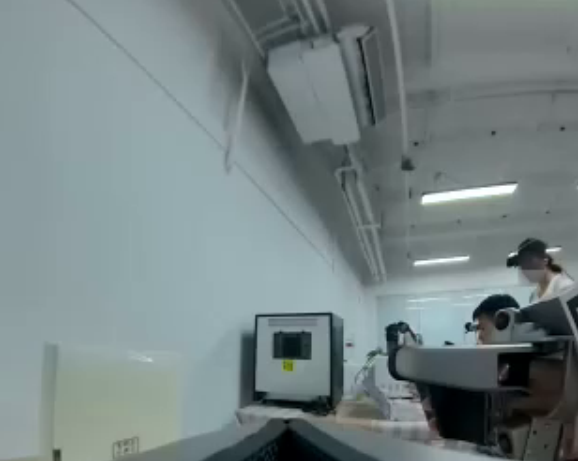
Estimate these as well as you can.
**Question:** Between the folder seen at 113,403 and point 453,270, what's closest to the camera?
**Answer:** The folder seen at 113,403

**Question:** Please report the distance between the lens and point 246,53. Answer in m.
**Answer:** 1.770 m

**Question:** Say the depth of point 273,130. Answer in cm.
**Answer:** 230.2 cm

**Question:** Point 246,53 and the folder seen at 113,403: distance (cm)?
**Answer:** 203.2 cm

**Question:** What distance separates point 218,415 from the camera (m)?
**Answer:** 1.126 m

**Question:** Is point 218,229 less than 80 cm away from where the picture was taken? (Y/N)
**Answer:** N

